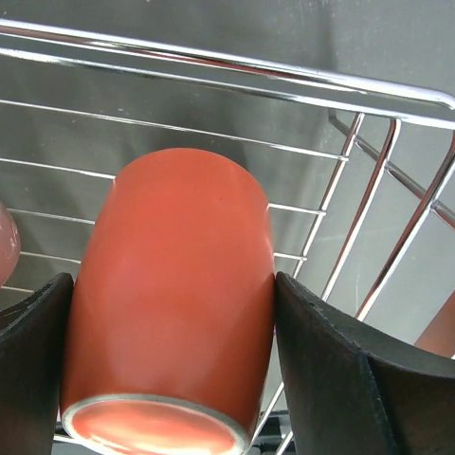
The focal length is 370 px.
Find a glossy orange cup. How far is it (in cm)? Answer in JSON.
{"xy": [170, 338], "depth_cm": 10.2}
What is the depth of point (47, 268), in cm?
25.5
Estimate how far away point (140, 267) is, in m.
0.114
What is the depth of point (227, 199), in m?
0.138
